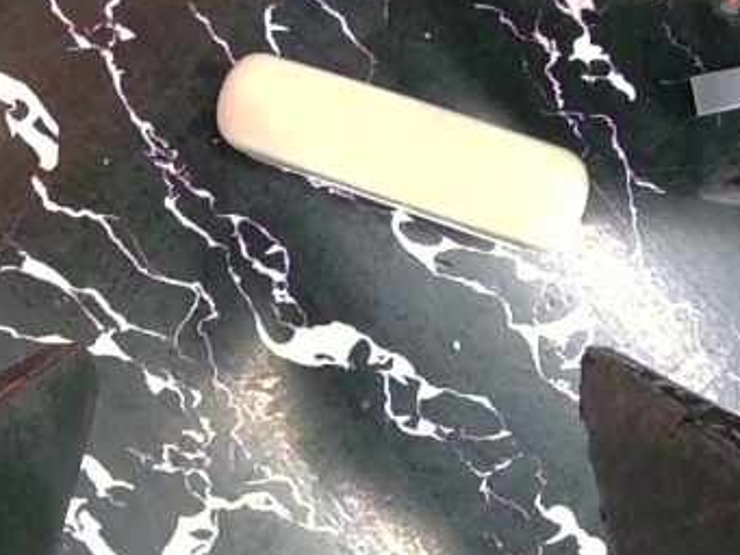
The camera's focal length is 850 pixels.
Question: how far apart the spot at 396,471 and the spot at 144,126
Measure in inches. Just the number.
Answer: 5.5

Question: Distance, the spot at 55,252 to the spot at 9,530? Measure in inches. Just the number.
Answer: 6.8

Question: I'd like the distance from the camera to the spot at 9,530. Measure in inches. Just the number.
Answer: 4.5

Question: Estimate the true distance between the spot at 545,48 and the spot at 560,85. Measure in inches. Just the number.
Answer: 0.5

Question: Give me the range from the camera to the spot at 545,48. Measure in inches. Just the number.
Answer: 10.7

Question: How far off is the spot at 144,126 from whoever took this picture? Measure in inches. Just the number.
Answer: 10.6

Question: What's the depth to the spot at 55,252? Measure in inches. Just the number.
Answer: 10.7

